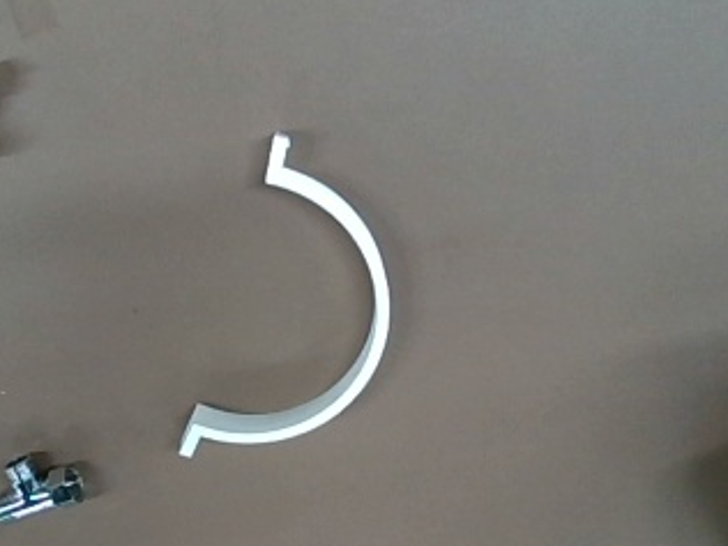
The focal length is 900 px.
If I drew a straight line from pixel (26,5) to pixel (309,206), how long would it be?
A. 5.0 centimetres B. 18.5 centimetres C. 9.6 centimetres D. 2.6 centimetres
B
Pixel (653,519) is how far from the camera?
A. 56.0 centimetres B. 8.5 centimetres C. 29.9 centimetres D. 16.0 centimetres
A
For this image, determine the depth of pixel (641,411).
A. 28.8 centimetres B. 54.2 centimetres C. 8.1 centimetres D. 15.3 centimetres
B
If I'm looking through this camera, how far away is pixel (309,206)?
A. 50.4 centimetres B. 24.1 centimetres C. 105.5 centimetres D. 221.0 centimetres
A
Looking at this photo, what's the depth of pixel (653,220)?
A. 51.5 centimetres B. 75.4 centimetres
A
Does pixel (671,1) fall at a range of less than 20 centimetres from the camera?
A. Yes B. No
B
